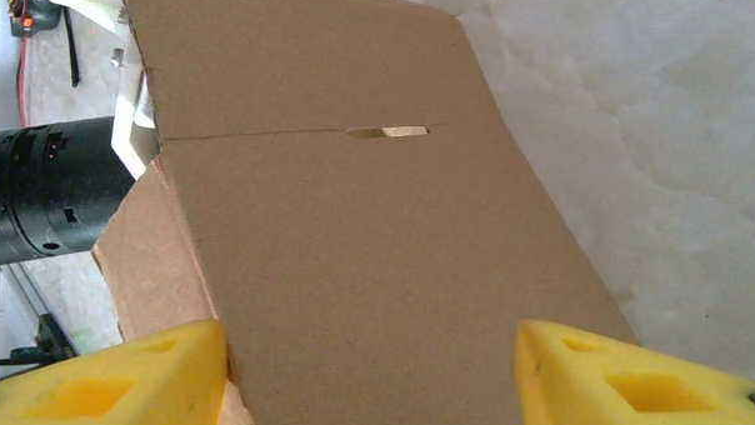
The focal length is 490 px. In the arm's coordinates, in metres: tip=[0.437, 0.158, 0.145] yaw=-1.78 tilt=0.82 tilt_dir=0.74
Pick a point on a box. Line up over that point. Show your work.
Box: at (341, 203)
Spot straight below the gripper: (584, 245)
Offset right in the image ≈ -0.030 m
Offset up in the image ≈ 0.023 m
Image right, in the arm's axes = (cos(yaw), sin(yaw)) = (cos(-1.78), sin(-1.78)) = (-0.208, -0.978)
Image up, in the arm's axes = (-sin(yaw), cos(yaw)) = (0.978, -0.208)
Move = offset right × image right + offset up × image up = -0.030 × (-0.208, -0.978) + 0.023 × (0.978, -0.208) = (0.029, 0.025) m
New position = tip + move = (0.437, 0.158) + (0.029, 0.025) = (0.466, 0.183) m
Distance to move = √(0.029² + 0.025²) = 0.038 m
Lined up to begin with (within 0.02 m)? 0.038 ≥ 0.02, so no
